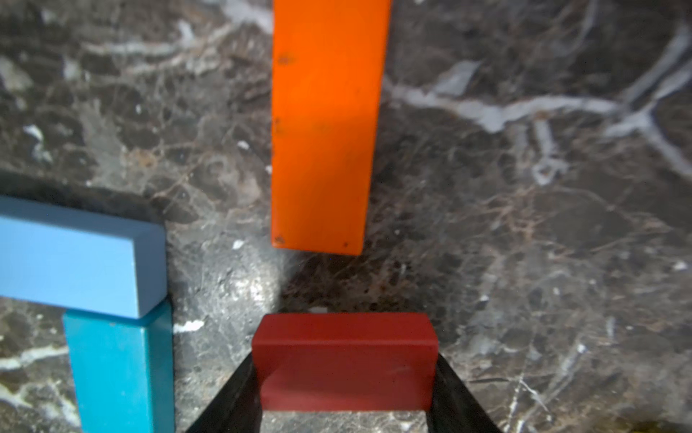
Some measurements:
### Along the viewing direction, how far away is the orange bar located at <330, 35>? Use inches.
Approximately 2.5 in.

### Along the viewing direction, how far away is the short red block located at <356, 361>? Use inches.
Approximately 3.1 in.

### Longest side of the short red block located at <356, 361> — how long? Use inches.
That's around 2.3 in.

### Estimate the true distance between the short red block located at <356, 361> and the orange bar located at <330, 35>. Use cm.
It's about 8.9 cm.

